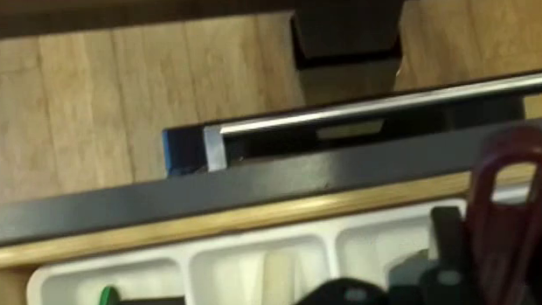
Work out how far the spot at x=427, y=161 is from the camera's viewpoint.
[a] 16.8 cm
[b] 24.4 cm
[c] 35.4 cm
[c]
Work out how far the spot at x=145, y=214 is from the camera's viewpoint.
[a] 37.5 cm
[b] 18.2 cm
[a]
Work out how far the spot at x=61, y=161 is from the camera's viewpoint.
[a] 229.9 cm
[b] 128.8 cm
[b]
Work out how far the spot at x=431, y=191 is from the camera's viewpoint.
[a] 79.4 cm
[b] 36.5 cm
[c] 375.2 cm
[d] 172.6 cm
[b]
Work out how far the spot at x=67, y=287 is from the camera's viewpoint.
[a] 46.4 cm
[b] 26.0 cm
[a]
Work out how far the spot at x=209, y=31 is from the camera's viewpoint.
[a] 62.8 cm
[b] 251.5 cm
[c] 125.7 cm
[c]
